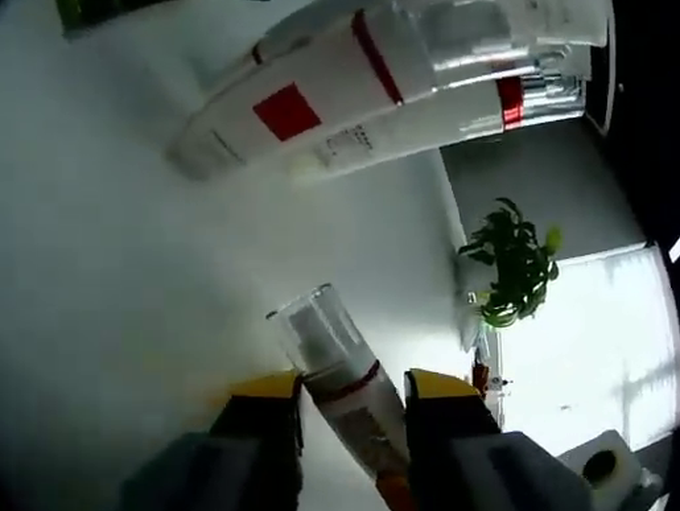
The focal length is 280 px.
[INFO] the spot at pixel [197, 313] camera range: 3.6 inches.
[INFO] range to the small bottle at pixel [343, 391]: 3.7 inches.
[INFO] the spot at pixel [204, 101] distance from viewpoint: 4.0 inches.
[INFO] depth reading for the spot at pixel [387, 275]: 10.4 inches.
[INFO] distance between the spot at pixel [509, 423] and the small bottle at pixel [343, 391]: 88.3 inches.
[INFO] viewer distance to the spot at pixel [509, 423]: 59.7 inches.
[INFO] estimated depth of the spot at pixel [449, 322]: 21.5 inches.
[INFO] lens-to-spot at pixel [157, 135] distance: 3.2 inches.
